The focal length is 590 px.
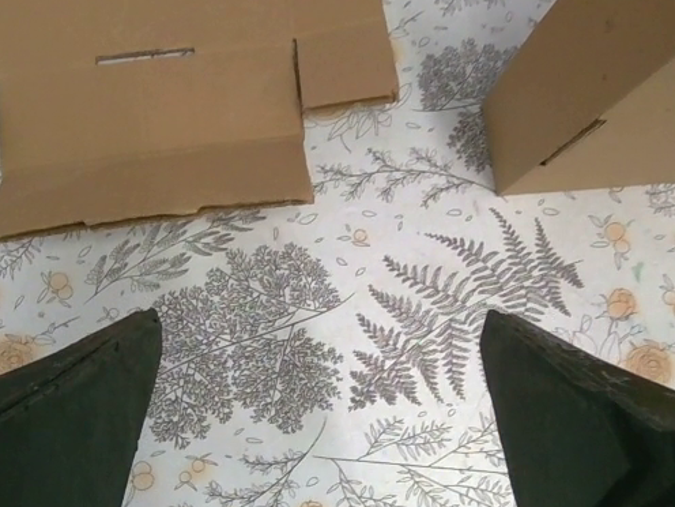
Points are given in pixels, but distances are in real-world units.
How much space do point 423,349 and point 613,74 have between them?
0.578 feet

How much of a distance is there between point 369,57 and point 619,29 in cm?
15.8

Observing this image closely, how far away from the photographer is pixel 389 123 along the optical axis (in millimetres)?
359

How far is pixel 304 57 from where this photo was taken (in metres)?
0.35

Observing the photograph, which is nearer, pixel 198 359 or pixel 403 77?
pixel 198 359

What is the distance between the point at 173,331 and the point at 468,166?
20.0cm

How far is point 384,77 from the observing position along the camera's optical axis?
0.34 meters

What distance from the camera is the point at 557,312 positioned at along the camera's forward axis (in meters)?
0.35

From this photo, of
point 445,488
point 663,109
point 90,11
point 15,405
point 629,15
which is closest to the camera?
point 15,405

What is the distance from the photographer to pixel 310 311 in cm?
33.6

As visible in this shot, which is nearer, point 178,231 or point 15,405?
point 15,405

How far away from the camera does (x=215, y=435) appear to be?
0.32m

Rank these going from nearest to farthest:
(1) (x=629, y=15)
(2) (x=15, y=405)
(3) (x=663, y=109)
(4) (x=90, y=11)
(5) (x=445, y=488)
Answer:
(2) (x=15, y=405), (1) (x=629, y=15), (3) (x=663, y=109), (5) (x=445, y=488), (4) (x=90, y=11)

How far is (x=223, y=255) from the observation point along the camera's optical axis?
1.108 ft

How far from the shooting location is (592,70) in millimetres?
236

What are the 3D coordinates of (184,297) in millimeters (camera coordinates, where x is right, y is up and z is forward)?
(-87, -25, 332)

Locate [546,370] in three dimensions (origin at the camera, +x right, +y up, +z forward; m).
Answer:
(0.038, -0.021, 0.107)

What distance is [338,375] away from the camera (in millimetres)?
331

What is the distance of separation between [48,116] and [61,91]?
1.7 centimetres

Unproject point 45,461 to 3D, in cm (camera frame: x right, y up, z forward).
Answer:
(-4.6, -3.3, 9.1)

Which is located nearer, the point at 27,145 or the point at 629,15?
the point at 629,15

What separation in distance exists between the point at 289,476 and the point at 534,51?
0.25 m

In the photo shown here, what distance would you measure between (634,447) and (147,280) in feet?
0.97
